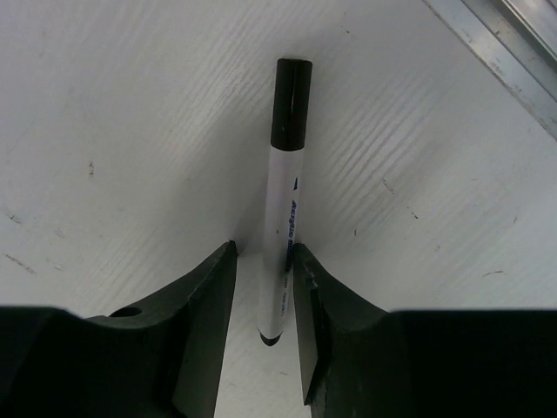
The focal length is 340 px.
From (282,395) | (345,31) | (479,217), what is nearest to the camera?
(345,31)

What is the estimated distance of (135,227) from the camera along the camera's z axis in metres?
0.148

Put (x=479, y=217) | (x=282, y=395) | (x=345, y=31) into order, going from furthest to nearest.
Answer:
(x=282, y=395) → (x=479, y=217) → (x=345, y=31)

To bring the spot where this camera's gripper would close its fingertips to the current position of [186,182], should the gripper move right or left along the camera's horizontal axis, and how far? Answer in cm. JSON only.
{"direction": "left", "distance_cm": 3.1}

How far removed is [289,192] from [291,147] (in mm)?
18

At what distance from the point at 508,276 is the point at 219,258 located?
0.129 meters

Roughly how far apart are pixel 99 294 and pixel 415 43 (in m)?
0.172

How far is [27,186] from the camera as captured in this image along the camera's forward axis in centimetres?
14.2

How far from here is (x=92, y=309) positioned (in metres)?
0.166

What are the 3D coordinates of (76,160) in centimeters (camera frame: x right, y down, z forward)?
(-8.2, -2.2, 13.7)

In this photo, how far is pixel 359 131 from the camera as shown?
12.9cm

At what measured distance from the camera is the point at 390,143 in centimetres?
13.1

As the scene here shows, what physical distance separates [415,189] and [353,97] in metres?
0.045

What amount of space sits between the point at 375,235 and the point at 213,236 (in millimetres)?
70

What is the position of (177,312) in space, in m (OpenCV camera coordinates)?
(-0.023, 0.022, 0.076)

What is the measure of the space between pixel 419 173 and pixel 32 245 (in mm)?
171

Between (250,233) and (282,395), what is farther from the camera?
(282,395)

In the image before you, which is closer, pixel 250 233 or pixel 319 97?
pixel 319 97

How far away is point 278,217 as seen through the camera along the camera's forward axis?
135 millimetres

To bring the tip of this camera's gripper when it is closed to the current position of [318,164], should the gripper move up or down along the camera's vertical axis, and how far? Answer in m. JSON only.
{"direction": "up", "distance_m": 0.036}

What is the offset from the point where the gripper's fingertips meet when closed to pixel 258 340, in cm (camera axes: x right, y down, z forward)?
(-0.4, 4.7, 2.1)

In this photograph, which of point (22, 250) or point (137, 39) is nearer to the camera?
point (137, 39)

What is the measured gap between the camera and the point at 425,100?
0.124 m

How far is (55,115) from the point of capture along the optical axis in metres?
0.130

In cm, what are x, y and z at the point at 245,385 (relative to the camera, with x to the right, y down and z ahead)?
(-1.8, 9.3, 18.4)

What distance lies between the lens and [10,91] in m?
0.127

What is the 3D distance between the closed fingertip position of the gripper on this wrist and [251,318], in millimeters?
38
